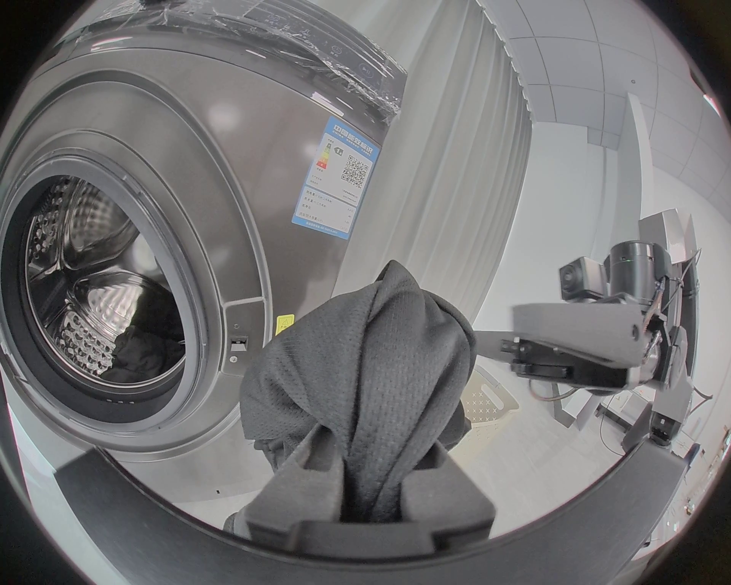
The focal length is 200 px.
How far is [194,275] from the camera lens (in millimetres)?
141

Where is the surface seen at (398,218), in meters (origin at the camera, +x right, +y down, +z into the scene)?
(0.139, -0.304, 0.781)

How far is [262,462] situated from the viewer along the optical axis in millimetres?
273

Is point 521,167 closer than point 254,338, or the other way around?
point 254,338

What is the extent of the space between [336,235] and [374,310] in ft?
0.50

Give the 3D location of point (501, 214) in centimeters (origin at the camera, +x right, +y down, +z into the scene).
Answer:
(126.1, -71.0, 153.3)

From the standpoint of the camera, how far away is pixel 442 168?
2.745ft

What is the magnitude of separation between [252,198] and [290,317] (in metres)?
0.12

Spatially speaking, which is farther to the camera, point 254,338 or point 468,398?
point 468,398

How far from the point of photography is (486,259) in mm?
1630

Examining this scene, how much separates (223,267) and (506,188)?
209.4 centimetres

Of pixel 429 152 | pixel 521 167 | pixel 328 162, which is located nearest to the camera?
pixel 328 162

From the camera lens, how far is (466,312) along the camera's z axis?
5.941 feet

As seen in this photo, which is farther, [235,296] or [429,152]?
[429,152]

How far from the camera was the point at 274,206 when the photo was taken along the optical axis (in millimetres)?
155

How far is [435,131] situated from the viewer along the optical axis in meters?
0.72

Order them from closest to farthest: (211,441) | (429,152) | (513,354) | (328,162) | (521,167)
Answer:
(513,354), (328,162), (211,441), (429,152), (521,167)

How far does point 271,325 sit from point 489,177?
1627mm

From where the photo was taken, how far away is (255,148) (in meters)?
0.12

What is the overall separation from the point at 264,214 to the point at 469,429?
1.585 ft

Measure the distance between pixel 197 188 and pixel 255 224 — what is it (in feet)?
0.19

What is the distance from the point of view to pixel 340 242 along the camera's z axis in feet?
0.69

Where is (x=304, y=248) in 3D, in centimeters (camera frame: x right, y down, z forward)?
(-6.0, -4.3, 18.8)
